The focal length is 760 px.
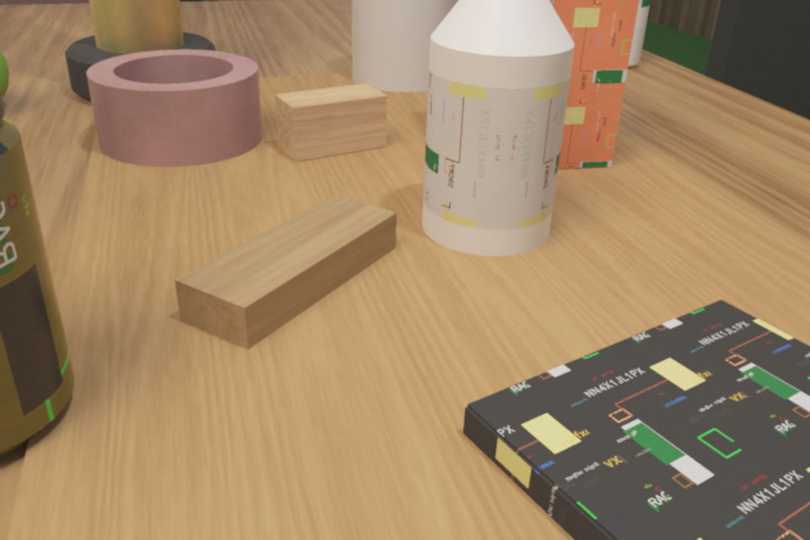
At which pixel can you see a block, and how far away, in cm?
[284, 270], 32.1 cm

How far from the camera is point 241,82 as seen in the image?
0.478 meters

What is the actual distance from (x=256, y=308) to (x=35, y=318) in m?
0.084

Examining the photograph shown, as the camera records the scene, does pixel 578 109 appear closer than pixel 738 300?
No

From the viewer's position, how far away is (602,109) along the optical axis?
18.64 inches

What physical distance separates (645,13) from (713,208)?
13.65 inches

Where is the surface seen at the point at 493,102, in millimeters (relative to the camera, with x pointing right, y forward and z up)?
(40, 343, 76)

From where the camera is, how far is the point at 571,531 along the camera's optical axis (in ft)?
0.734

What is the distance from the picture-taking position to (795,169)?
0.510 meters

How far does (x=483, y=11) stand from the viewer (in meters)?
0.339

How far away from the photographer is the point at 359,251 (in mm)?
356

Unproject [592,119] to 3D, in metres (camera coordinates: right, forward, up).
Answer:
(0.118, 0.476, 0.095)

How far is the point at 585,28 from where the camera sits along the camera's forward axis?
17.59 inches

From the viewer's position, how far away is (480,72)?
33.9 cm

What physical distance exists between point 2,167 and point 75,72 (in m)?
0.408

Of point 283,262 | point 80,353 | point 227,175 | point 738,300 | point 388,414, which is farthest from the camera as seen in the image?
point 227,175

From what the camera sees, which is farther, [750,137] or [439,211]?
[750,137]

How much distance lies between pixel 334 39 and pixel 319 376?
23.86 inches
